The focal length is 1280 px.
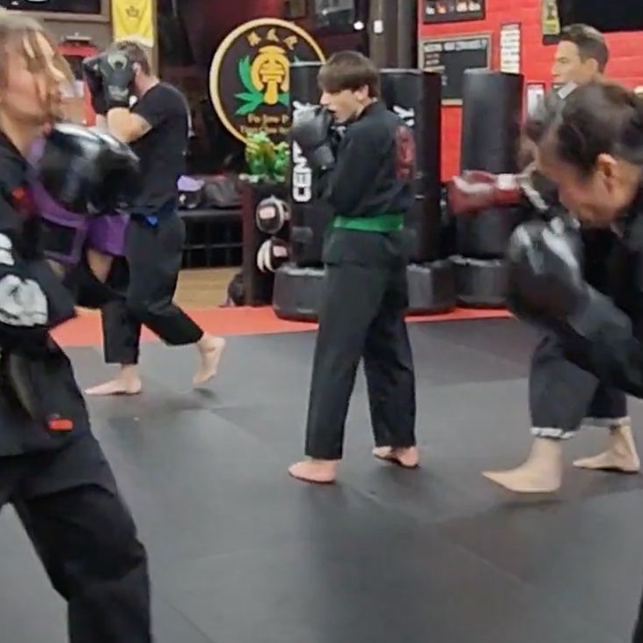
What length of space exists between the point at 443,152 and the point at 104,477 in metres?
7.00

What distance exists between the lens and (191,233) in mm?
9897

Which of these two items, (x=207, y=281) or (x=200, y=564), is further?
(x=207, y=281)

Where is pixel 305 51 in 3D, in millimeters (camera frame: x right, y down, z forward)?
(-126, -2152, 10140)

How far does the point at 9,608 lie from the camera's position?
2735 millimetres

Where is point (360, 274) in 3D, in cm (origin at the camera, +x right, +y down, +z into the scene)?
(11, -13, 354)

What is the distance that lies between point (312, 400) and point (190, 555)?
73 cm

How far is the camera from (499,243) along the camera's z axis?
7.11 metres

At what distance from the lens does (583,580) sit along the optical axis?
2.91 meters

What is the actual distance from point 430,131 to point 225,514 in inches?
155

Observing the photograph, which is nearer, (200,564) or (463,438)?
(200,564)

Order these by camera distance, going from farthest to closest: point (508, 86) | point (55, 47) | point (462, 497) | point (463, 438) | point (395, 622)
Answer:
1. point (508, 86)
2. point (463, 438)
3. point (462, 497)
4. point (395, 622)
5. point (55, 47)

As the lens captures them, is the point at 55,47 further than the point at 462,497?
No

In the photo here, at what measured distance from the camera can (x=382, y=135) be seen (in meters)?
3.47

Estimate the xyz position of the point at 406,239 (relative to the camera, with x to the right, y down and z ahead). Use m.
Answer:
(0.24, -0.23, 3.65)

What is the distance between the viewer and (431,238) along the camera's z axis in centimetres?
699

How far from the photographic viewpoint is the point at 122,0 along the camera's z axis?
30.6 ft

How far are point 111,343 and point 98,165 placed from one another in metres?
2.91

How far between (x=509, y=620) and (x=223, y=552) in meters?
0.75

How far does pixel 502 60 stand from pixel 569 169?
21.9ft

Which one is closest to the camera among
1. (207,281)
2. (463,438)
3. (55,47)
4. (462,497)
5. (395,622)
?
(55,47)

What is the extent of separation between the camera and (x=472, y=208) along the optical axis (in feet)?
10.3

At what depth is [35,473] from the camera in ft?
6.64
